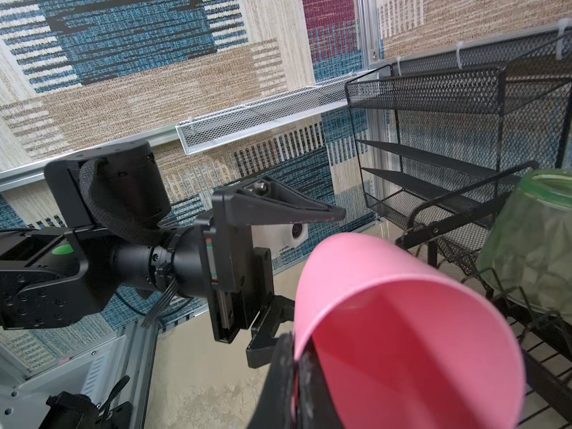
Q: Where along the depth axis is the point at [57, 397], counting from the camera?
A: 337 mm
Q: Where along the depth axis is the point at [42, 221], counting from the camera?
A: 502 mm
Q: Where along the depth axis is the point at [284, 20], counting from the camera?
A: 524 mm
